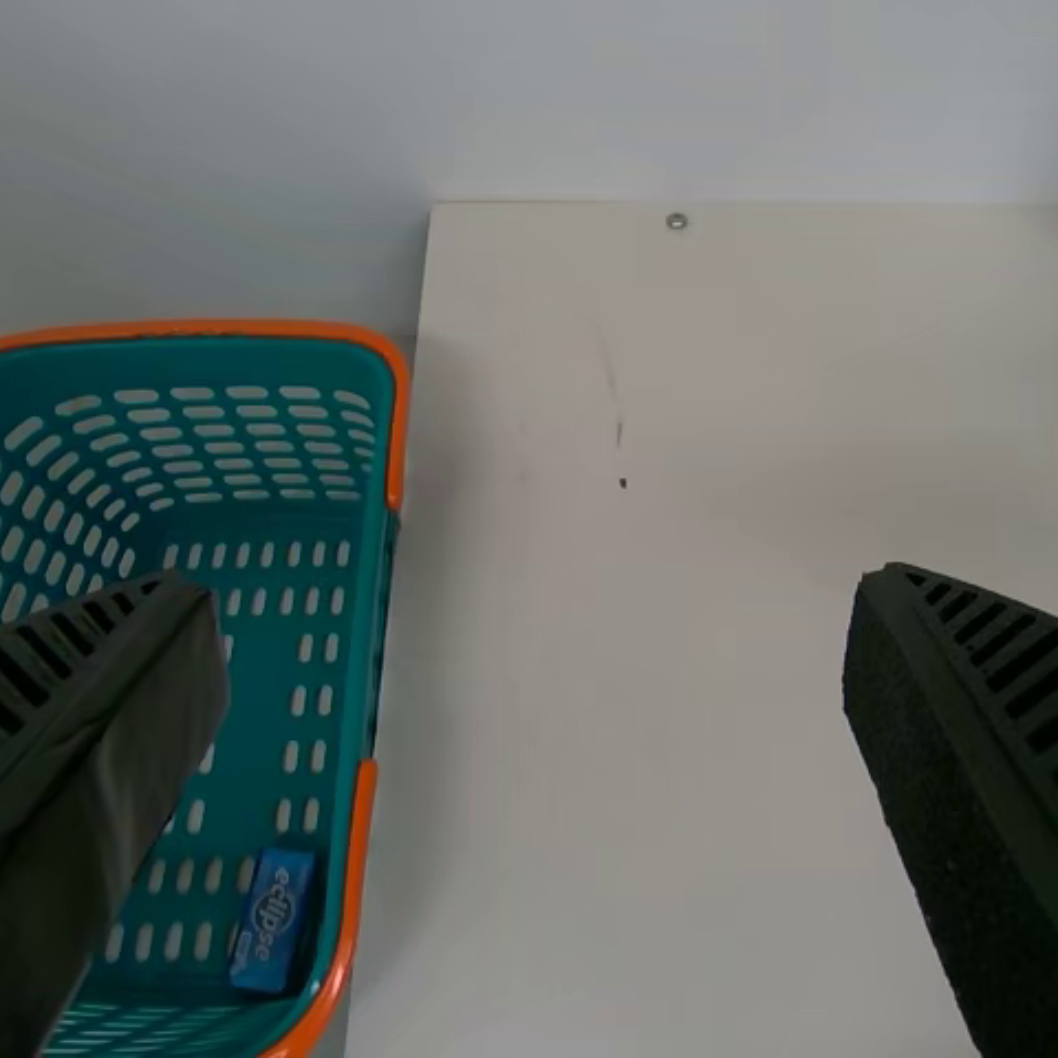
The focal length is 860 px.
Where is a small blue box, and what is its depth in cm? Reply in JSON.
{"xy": [274, 913], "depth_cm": 50.0}
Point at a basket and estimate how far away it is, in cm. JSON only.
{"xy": [73, 461], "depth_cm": 54.9}
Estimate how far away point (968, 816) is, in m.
0.079
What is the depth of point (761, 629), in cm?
45.8
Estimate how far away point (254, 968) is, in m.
0.487
